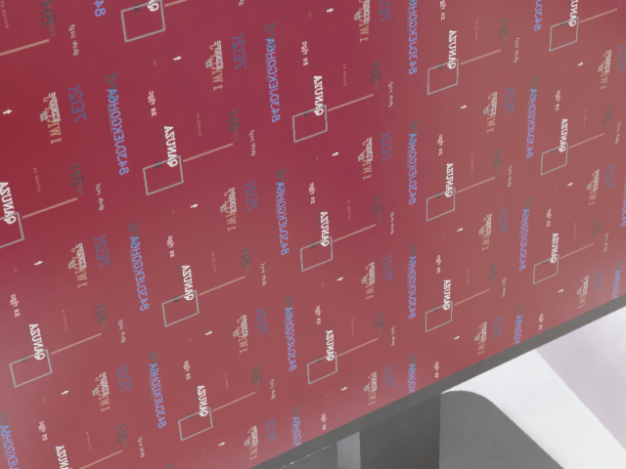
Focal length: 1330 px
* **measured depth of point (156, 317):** 0.60 m
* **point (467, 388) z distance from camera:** 0.90 m
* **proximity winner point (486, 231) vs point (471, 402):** Point (486, 231)
